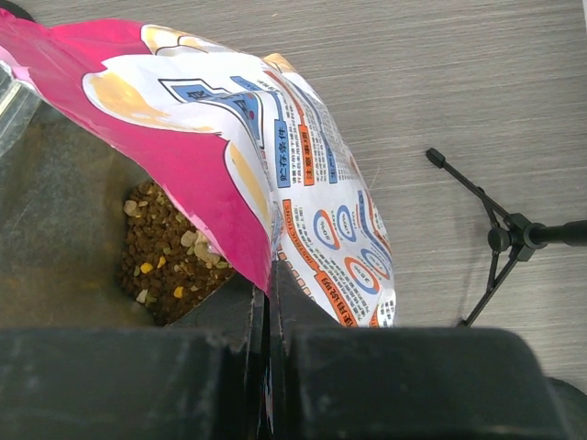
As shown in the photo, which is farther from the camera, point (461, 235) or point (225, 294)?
point (461, 235)

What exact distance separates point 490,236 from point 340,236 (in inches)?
10.22

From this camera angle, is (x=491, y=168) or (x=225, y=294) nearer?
(x=225, y=294)

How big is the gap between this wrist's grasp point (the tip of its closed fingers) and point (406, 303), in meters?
0.305

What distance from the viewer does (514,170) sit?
0.424 metres

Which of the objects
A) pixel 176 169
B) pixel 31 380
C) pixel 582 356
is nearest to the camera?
pixel 31 380

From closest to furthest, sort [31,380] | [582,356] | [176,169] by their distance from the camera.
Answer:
[31,380]
[176,169]
[582,356]

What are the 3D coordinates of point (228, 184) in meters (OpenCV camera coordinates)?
(-0.018, -0.010, 0.107)

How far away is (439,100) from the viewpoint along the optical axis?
0.432 m

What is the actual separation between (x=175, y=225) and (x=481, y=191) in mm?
288

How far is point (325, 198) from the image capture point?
0.162m

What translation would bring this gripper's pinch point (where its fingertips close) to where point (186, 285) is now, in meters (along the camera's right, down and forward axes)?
(-0.073, 0.033, 0.153)

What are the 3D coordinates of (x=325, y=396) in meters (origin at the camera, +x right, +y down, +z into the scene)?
(0.003, 0.014, 0.032)

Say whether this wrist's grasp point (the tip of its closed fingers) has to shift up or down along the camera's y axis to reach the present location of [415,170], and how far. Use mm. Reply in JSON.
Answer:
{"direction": "up", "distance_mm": 69}

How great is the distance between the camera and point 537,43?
0.434m

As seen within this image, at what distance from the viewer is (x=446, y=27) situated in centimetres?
43.7

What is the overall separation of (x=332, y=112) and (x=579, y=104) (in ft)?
0.852

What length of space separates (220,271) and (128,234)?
79 millimetres

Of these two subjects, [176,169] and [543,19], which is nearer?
[176,169]

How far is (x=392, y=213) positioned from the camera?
1.390ft

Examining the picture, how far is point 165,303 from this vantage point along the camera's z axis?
0.304 meters

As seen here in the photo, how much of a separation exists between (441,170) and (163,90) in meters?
0.364

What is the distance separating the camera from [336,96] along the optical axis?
1.425 feet

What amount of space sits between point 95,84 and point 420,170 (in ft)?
1.221

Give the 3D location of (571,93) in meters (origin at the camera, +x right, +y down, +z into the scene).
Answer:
(0.294, -0.133, 0.429)

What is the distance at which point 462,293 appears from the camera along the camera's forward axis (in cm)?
41.7

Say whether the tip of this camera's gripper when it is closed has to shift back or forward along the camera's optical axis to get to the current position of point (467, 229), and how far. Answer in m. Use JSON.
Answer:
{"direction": "forward", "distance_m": 0.272}
